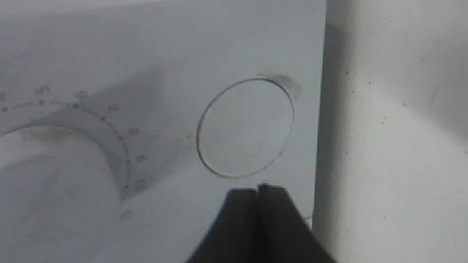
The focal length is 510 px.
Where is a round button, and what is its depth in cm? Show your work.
Location: (246, 129)
Edge pixels: (207, 166), (284, 90)
Apparent size = √((284 - 207)² + (166 - 90)²) = 108 px
Physical size ≈ 3.5 cm
Depth = focal length × physical size / apparent size = 510 × 3.5 / 108 = 16.5 cm
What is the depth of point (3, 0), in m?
0.13
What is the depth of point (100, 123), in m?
0.14
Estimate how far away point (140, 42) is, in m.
0.14
